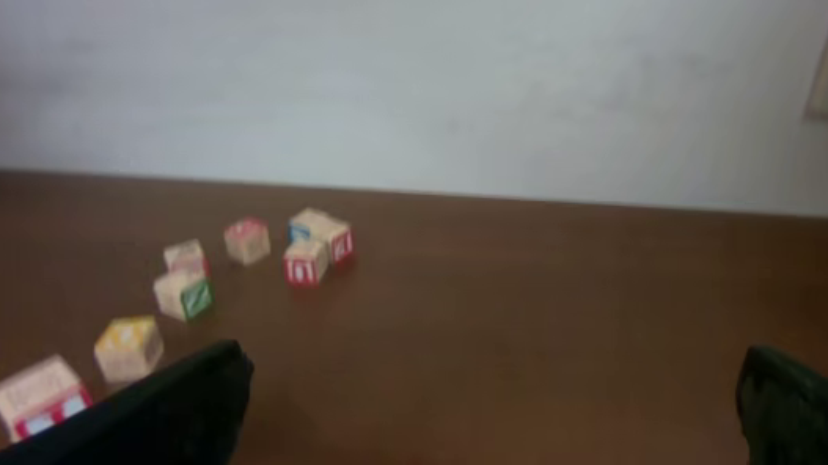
What's the along-axis gap between the gripper tips and the yellow-faced cube seen at column 129, row 344?
a) 8.4 inches
b) 4.5 inches
c) 15.5 inches
a
What lateral offset separates the yellow-faced cube seen at column 129, row 344 from the gripper's fingertips?
a) 10.4 inches to the left
b) 10.4 inches to the right
a
